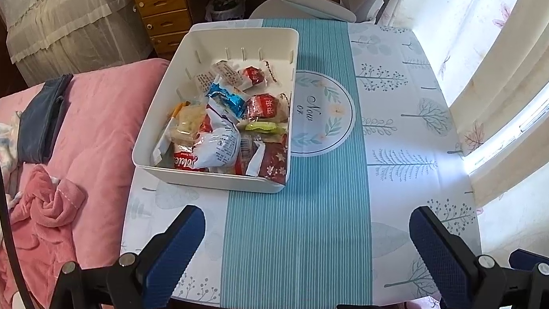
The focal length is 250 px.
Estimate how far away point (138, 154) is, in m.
0.319
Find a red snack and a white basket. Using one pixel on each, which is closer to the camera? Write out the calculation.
Red snack: pixel (262, 107), depth ~ 40.4 cm
White basket: pixel (245, 47), depth ~ 49.4 cm
Compare the depths: 40.4 < 49.4
Closer: red snack
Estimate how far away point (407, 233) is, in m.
0.356
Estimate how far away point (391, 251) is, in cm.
34.2
